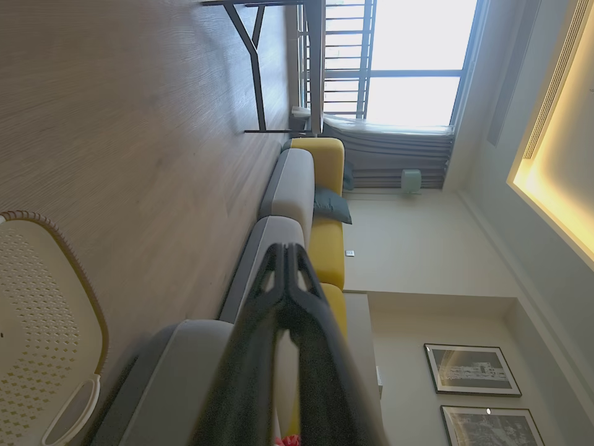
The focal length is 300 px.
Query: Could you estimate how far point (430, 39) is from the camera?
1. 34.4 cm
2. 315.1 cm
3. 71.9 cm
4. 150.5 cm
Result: 2
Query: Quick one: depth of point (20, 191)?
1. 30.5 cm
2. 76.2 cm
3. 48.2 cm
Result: 3
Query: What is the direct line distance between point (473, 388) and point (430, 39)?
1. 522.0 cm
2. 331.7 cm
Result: 2
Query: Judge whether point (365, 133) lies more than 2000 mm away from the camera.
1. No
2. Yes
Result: 2
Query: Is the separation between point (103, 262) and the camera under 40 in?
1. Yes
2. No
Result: 1
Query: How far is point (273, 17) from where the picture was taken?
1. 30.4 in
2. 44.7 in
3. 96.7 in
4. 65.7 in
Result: 3
